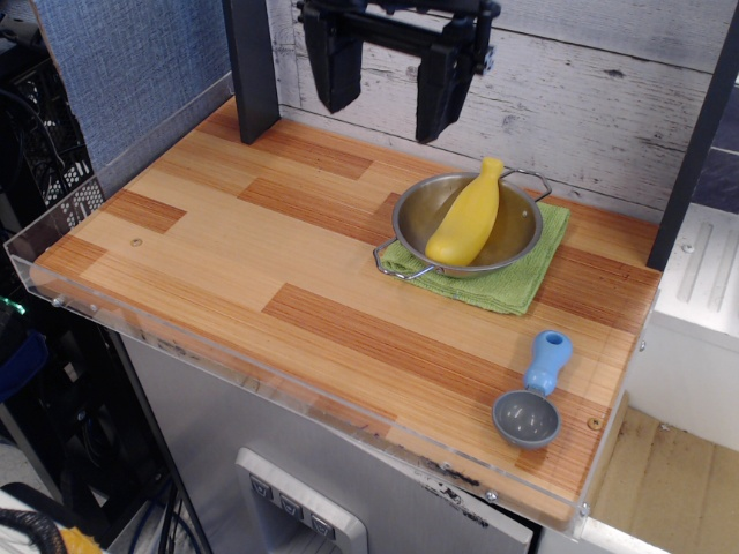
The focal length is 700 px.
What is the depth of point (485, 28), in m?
0.29
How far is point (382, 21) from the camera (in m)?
0.32
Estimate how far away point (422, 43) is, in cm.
30.9
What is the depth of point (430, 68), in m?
0.30
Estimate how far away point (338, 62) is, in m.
0.34
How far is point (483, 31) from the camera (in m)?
0.29
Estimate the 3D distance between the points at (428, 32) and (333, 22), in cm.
4.6
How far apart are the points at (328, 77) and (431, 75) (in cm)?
5.9
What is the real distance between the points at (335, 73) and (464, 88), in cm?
6.4
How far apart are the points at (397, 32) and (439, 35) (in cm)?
1.9
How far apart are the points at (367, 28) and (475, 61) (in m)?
0.06
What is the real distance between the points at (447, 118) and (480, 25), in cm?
5.6
